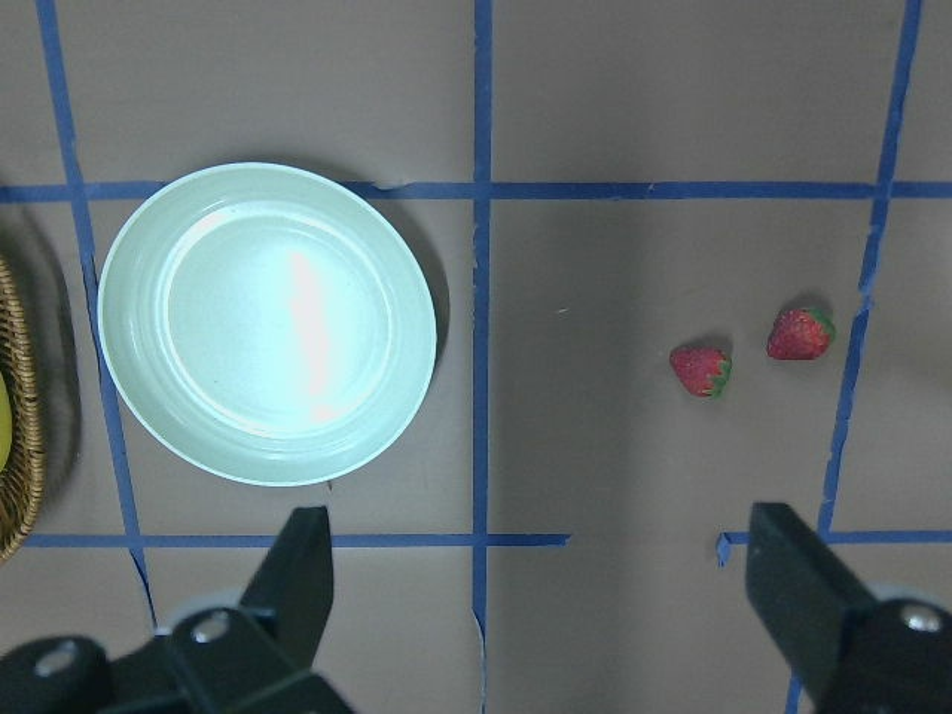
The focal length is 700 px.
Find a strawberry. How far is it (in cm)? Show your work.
Pixel: (702, 368)
Endpoints: (676, 371), (729, 371)
Apparent size = 729 - 676 = 53 px
Physical size ≈ 3.2 cm
Distance from the camera = focal length × physical size / apparent size = 700 × 3.2 / 53 = 42.3 cm
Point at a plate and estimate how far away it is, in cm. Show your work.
Pixel: (269, 323)
Endpoints: (98, 325), (435, 325)
Apparent size = 435 - 98 = 337 px
Physical size ≈ 19.8 cm
Distance from the camera = focal length × physical size / apparent size = 700 × 19.8 / 337 = 41.1 cm
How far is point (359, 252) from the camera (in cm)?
41.2
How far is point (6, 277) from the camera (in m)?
0.391
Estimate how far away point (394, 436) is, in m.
0.431
